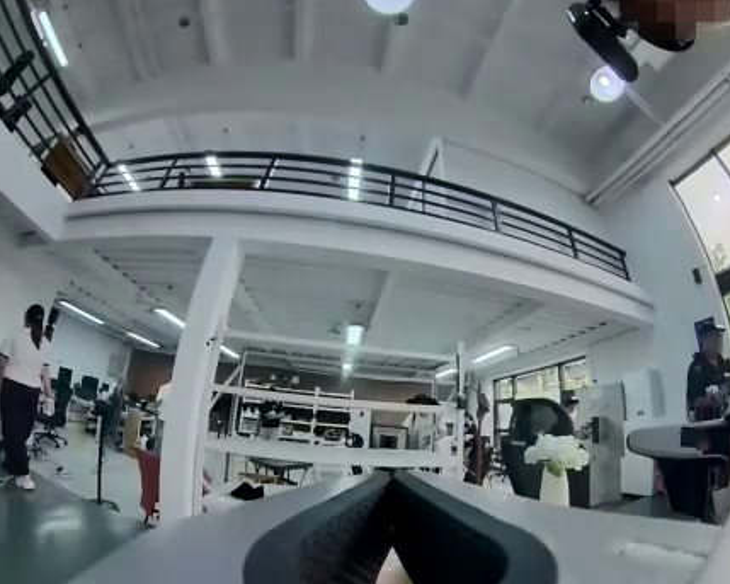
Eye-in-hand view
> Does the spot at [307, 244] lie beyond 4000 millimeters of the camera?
No
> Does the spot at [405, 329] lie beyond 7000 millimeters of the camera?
No
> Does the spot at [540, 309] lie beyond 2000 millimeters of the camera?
Yes
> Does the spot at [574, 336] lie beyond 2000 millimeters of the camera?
Yes
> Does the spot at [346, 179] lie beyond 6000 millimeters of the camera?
No
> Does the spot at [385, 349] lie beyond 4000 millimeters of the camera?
No
